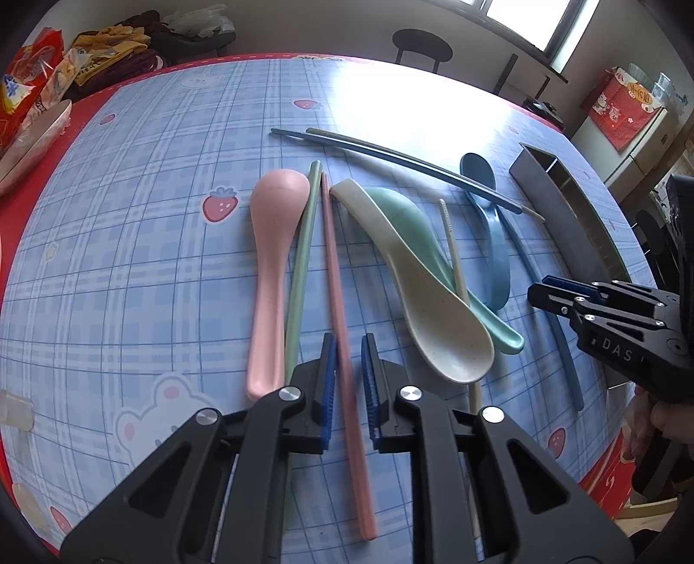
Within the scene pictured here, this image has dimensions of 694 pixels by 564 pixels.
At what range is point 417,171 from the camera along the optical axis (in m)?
0.197

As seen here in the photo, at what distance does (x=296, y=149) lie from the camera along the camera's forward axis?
195 millimetres

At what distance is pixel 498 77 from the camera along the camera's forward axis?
38.81 inches

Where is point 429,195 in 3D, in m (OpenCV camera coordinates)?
(0.065, -0.066, 0.199)

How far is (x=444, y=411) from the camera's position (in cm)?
6.9

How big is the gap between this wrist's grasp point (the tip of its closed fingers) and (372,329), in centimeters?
1.8

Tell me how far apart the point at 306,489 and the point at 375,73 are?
0.478 metres

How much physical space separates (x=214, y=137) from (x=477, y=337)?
247 mm

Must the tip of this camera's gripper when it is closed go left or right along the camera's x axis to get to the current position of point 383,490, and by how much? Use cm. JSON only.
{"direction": "right", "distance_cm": 1.8}

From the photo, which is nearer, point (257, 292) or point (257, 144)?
point (257, 292)

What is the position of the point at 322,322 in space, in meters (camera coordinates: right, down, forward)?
(-0.013, 0.023, 0.136)

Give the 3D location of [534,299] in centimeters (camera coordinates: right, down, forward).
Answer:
(13.8, 1.5, 16.2)

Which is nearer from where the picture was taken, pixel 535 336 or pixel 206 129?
pixel 535 336

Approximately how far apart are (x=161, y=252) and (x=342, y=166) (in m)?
0.144

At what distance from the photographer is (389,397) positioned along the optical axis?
3.16 inches

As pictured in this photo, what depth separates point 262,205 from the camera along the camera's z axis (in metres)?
0.143

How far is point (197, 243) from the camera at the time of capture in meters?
0.142

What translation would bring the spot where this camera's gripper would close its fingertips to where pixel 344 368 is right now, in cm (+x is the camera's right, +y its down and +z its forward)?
(-0.1, 0.9, -0.6)

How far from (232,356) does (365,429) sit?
74 millimetres

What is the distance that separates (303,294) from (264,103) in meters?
0.219

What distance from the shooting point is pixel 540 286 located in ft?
0.515

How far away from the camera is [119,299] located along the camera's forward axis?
0.376ft

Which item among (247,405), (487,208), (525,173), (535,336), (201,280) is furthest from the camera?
(525,173)

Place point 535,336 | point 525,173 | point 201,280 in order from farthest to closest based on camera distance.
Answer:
point 525,173
point 535,336
point 201,280

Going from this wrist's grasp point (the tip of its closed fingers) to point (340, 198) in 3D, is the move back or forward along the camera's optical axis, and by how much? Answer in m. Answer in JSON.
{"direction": "forward", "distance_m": 0.031}

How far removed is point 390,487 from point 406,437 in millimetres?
69

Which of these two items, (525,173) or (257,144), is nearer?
(257,144)
